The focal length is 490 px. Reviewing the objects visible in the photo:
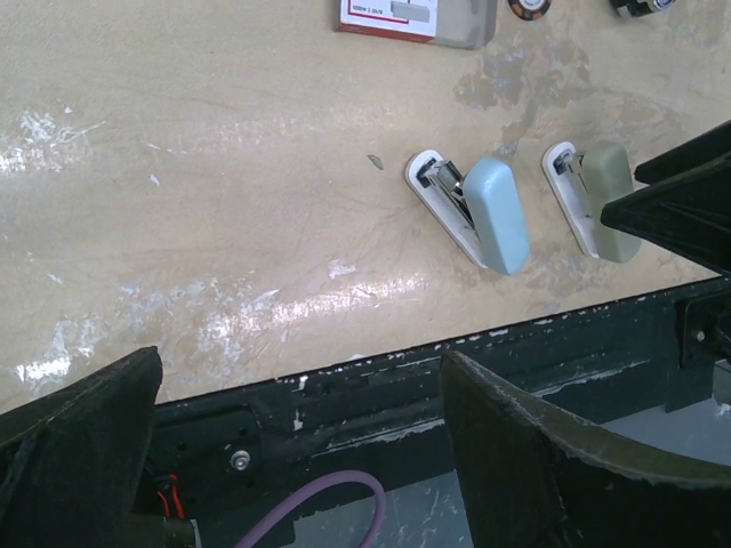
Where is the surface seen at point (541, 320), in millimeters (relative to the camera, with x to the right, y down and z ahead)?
(149, 39, 430)

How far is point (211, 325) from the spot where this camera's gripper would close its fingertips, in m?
0.19

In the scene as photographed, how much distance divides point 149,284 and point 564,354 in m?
0.35

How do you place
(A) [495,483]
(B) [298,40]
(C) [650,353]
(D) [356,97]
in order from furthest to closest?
(C) [650,353], (D) [356,97], (B) [298,40], (A) [495,483]

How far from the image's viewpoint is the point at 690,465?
7.1 centimetres

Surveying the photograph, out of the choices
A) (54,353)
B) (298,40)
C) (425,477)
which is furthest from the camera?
(425,477)

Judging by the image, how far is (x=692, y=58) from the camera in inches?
17.63

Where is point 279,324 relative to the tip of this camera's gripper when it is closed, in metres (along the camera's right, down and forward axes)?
(-0.040, 0.009, 0.188)

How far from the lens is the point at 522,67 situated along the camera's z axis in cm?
37.9

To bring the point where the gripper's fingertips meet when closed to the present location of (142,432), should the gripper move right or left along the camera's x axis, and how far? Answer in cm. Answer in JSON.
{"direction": "left", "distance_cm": 4.0}

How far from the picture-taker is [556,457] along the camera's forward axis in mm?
78

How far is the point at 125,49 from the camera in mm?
269

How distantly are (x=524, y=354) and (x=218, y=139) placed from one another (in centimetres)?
29.8

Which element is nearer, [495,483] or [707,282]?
[495,483]

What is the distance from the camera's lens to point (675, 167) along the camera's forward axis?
1.067 feet

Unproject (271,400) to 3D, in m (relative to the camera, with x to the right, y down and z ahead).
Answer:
(-0.066, 0.088, 0.338)

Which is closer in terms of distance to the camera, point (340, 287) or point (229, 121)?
point (229, 121)

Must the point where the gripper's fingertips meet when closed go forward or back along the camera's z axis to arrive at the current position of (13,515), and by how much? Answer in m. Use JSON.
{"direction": "back", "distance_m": 0.075}

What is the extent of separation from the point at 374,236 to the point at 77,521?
0.914 ft

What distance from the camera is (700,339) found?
0.49m

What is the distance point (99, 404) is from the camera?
0.332 ft

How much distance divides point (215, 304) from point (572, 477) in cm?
27.3

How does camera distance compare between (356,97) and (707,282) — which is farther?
(707,282)

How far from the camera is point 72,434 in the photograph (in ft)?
0.29

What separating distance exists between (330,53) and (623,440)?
29.6 cm

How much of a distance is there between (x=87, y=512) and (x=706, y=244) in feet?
1.06

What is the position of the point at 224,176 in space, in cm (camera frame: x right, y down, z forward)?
(-8.9, -6.2, 30.3)
